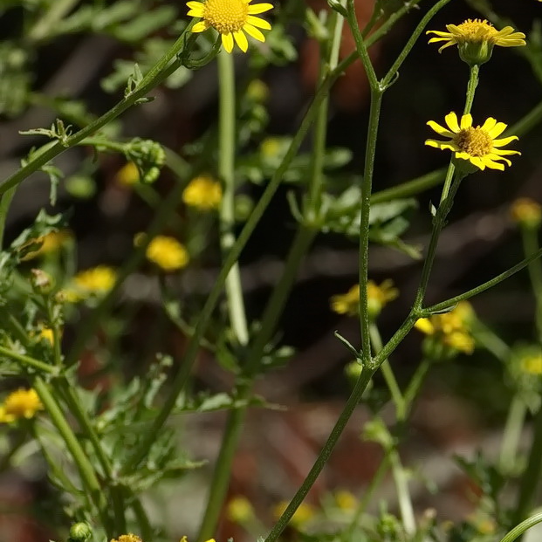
Relative to the camera, the yellow flower located at (475,39) sits at a depth of 0.43 meters.
Tip to tip, the yellow flower located at (475,39) measures about 0.02 meters.
